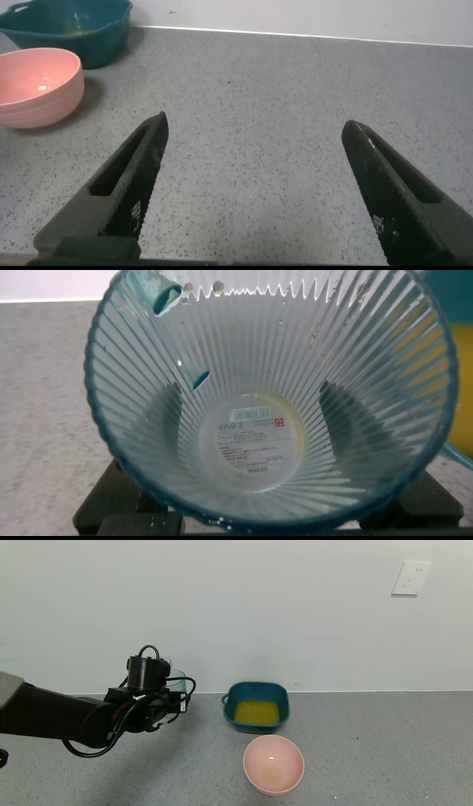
sensor-to-surface at (33, 465) distance: 297 millimetres.
the surface at (55, 405) depth (from camera): 322 millimetres.
depth of the surface at (58, 348): 353 millimetres.
the surface at (29, 297) camera range: 385 millimetres.
the surface at (53, 444) to the surface at (446, 460) depth separation: 59 millimetres.
